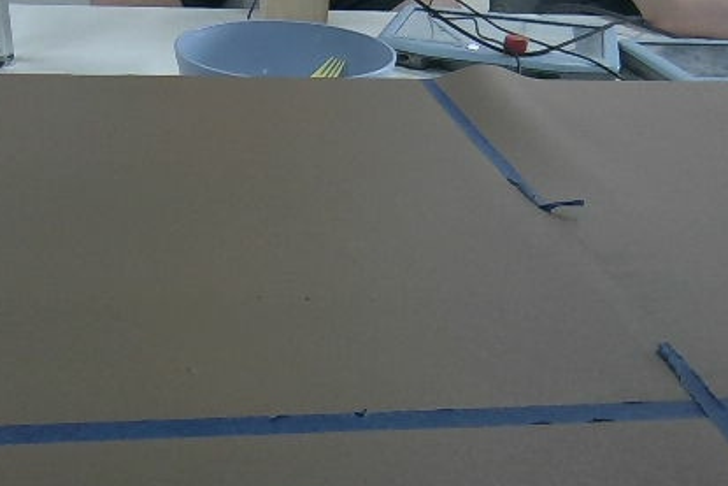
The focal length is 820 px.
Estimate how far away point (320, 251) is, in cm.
40.2
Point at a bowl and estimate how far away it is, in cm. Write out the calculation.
Location: (246, 48)
Endpoints: (176, 48), (390, 48)
Size in the image = 390 − 176 = 214 px
True size ≈ 19.6 cm
Distance = focal length × true size / size in the image = 820 × 19.6 / 214 = 75.1 cm
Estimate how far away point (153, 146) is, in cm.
50.5
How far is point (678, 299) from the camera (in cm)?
37.8
